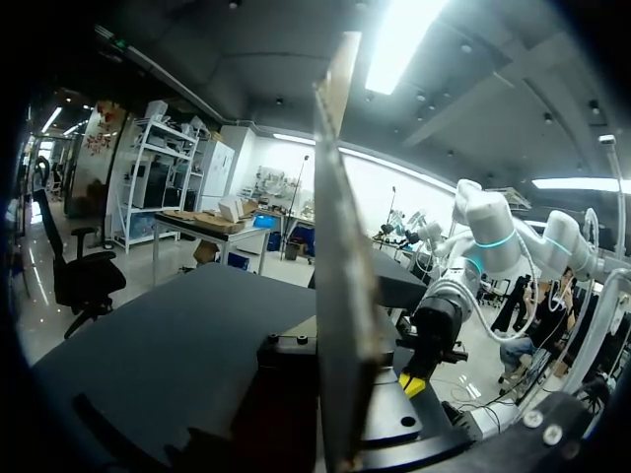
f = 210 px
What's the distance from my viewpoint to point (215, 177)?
345.7 cm

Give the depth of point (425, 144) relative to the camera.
411.8 cm

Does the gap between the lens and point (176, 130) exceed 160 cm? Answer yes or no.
yes

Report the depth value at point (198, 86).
221.4 cm

